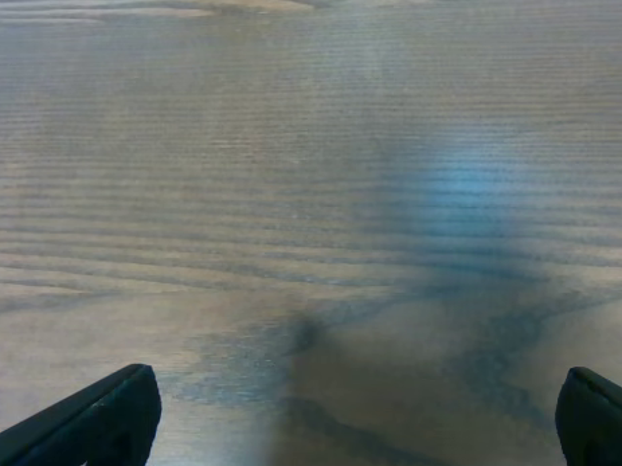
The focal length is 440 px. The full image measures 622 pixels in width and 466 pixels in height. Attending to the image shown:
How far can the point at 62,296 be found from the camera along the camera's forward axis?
7.95 inches

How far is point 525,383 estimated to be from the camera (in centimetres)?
15.5

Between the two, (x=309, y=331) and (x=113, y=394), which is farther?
(x=309, y=331)

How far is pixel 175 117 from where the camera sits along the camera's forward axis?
0.24 metres

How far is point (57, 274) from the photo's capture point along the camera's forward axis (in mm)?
207

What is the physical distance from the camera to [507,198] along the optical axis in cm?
18.8

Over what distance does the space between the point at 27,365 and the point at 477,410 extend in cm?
18.1

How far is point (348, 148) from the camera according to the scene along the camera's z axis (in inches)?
8.39

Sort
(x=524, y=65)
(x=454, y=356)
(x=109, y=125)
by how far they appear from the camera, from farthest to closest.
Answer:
(x=109, y=125), (x=524, y=65), (x=454, y=356)

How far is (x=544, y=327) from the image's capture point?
162 millimetres

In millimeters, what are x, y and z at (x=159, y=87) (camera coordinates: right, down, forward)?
(-83, -80, 250)

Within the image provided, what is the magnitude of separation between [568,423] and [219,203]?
0.17 meters

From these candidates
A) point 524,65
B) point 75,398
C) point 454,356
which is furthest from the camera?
point 524,65

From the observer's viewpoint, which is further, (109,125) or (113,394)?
(109,125)

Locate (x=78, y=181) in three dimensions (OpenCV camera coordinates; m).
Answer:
(-0.115, -0.026, 0.229)

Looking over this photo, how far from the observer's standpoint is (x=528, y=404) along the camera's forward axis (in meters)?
0.15

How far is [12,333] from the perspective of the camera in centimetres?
19.7

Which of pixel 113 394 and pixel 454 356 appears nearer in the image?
pixel 113 394

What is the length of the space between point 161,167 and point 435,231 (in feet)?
0.45

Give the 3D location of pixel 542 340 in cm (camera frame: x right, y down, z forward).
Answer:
(8.9, 4.2, 16.0)

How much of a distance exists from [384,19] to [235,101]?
9.9cm

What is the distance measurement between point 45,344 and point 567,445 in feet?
0.64

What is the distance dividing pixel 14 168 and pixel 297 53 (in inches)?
6.33
